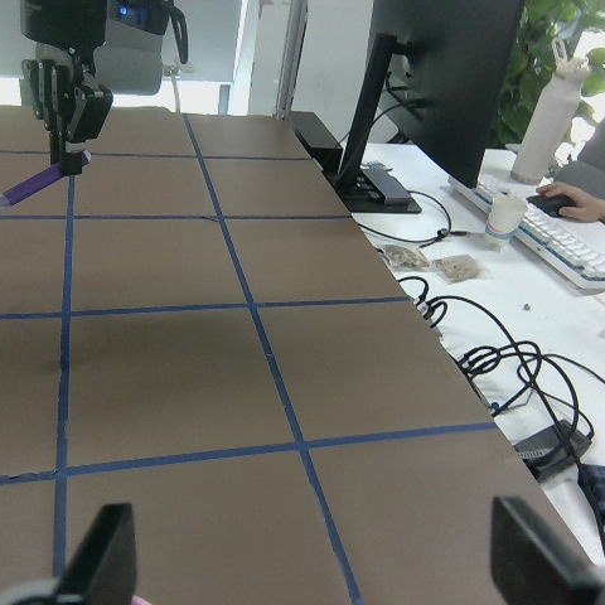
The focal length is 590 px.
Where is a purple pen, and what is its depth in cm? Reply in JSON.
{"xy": [34, 183], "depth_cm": 57.9}
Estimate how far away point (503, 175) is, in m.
1.521
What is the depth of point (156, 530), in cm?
52.0
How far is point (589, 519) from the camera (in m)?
0.659
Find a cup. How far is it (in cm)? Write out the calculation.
Location: (508, 208)
Opposite edges: (496, 244), (512, 195)
Size in the image = √((512 - 496)² + (244 - 195)²) = 52 px
Real size ≈ 10.2 cm
Depth = focal length · real size / size in the image = 590 · 10.2 / 52 = 115.7 cm
